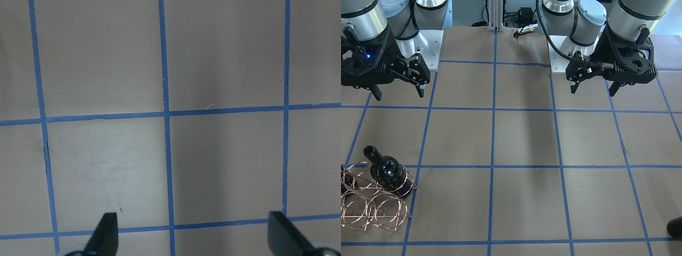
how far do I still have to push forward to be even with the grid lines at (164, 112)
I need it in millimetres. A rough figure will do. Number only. 335
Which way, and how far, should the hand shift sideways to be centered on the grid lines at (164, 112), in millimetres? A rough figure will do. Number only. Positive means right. -27
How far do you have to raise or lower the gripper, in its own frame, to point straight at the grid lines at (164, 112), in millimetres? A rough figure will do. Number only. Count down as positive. -55
